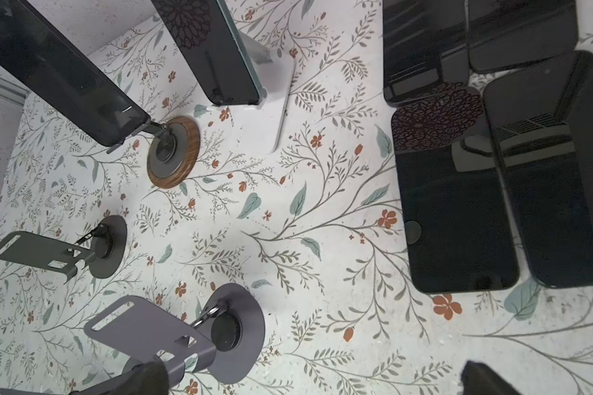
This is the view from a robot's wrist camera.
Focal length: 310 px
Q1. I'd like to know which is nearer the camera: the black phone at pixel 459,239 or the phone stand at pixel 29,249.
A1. the black phone

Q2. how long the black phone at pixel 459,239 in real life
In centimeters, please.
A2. about 14.8 cm

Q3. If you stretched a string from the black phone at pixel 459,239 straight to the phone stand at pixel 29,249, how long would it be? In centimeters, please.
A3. about 44.7 cm

